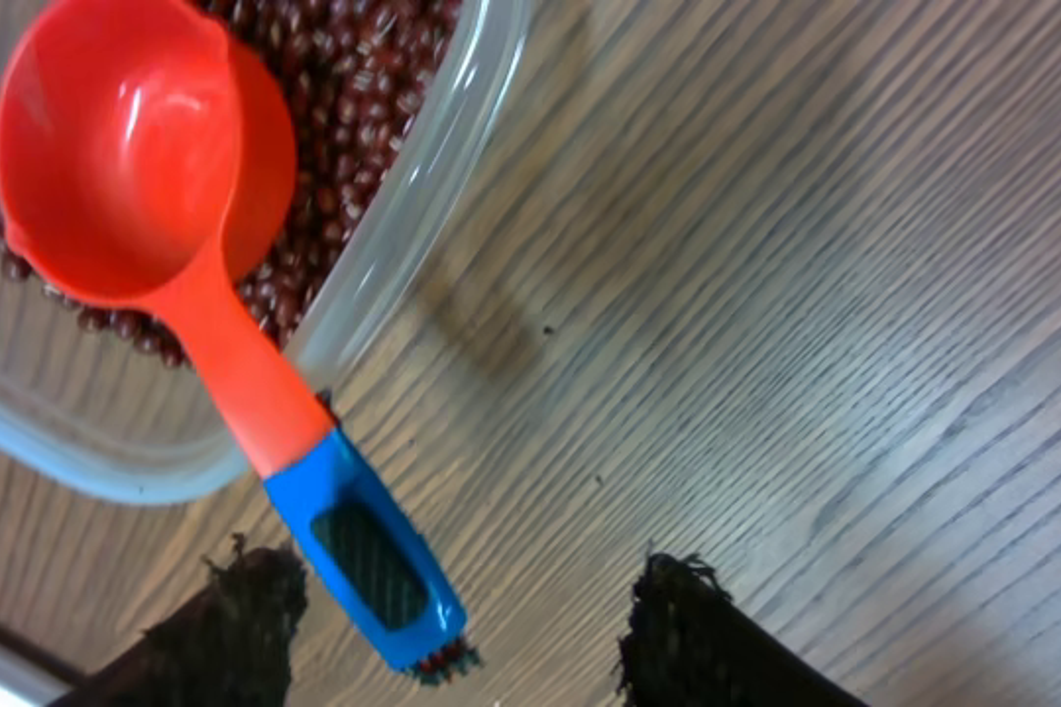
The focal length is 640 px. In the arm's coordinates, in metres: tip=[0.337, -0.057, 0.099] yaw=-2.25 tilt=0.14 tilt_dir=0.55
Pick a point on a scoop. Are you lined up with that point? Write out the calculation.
Scoop: at (146, 140)
Going straight down, the gripper lands at: (521, 333)
Offset right in the image ≈ -0.088 m
Offset up in the image ≈ 0.058 m
Image right, in the arm's axes = (cos(yaw), sin(yaw)) = (cos(-2.25), sin(-2.25)) = (-0.628, -0.778)
Image up, in the arm's axes = (-sin(yaw), cos(yaw)) = (0.778, -0.628)
Move = offset right × image right + offset up × image up = -0.088 × (-0.628, -0.778) + 0.058 × (0.778, -0.628) = (0.100, 0.032) m
New position = tip + move = (0.337, -0.057) + (0.100, 0.032) = (0.437, -0.025) m
Distance to move = √(0.100² + 0.032²) = 0.105 m
Lined up (within 0.02 m)? 0.105 ≥ 0.02, so no
